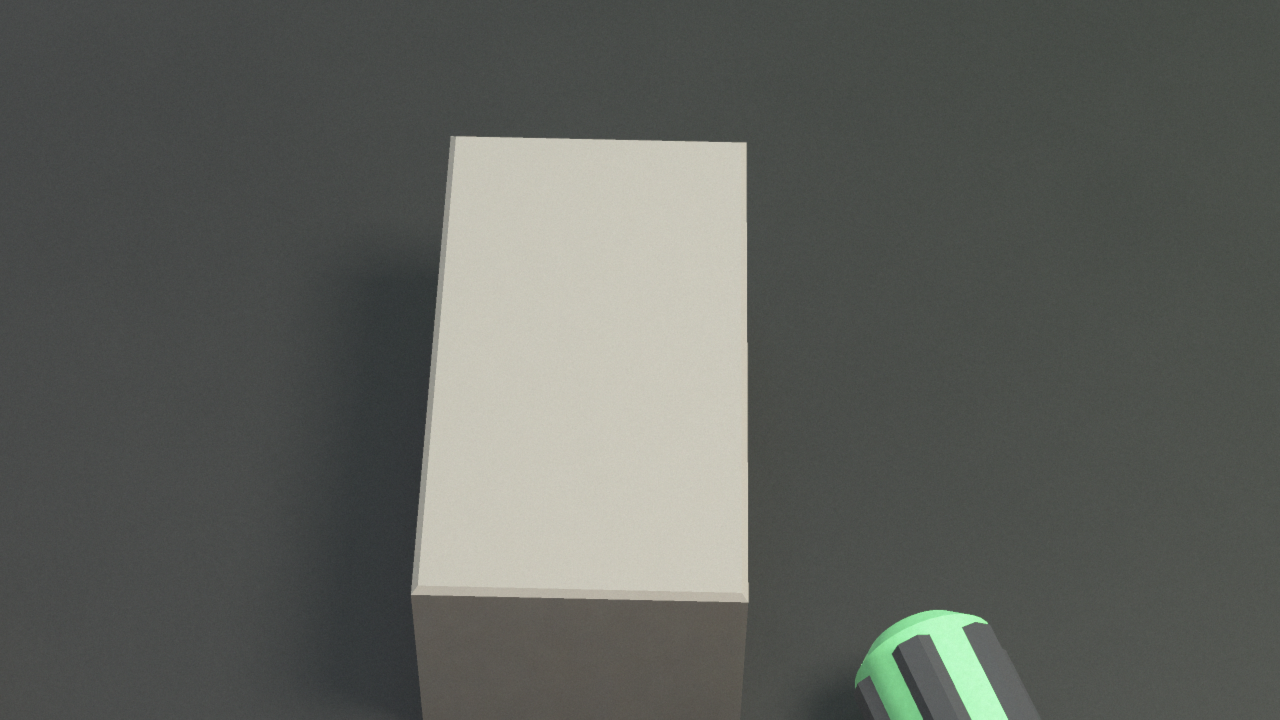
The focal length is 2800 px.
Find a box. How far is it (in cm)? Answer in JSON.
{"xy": [586, 435], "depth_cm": 34.6}
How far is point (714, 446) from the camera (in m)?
0.346
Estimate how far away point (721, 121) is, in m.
0.422
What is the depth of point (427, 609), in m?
0.335
